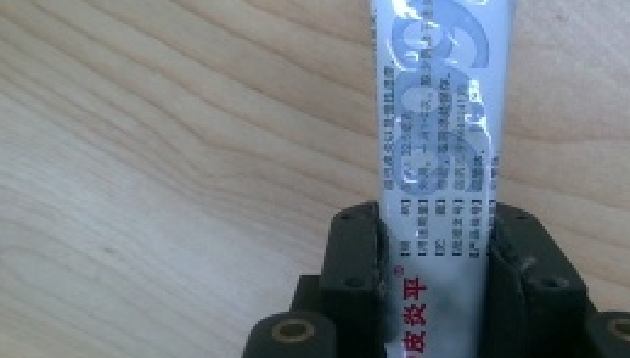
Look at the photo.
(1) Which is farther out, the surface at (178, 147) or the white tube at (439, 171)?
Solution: the surface at (178, 147)
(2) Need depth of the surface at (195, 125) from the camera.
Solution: about 151 mm
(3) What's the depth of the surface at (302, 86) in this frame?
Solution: about 143 mm
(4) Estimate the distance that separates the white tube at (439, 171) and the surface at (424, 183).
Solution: about 3 mm
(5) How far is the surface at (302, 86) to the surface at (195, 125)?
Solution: about 31 mm
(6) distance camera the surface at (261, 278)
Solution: about 157 mm
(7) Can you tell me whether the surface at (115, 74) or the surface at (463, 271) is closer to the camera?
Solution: the surface at (463, 271)
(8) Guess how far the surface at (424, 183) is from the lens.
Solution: about 85 mm
